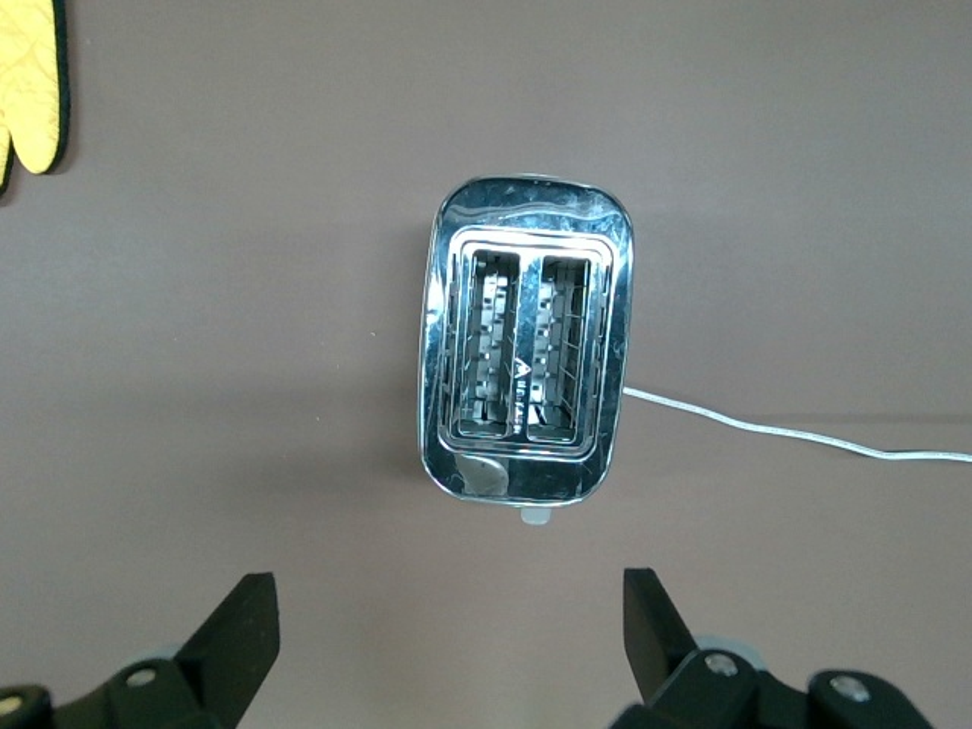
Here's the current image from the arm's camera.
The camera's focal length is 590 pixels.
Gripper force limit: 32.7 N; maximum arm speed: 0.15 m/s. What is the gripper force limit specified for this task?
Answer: The specified gripper force limit is 32.7 N.
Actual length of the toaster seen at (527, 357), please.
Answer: around 24.7 cm
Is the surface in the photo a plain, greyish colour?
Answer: Yes, the surface is a plain, greyish colour.
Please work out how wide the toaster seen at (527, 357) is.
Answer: It's about 15.5 cm across.
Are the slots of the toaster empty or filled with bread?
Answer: The slots of the toaster are empty.
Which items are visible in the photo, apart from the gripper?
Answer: A toaster with a cord and part of a yellow mitt.
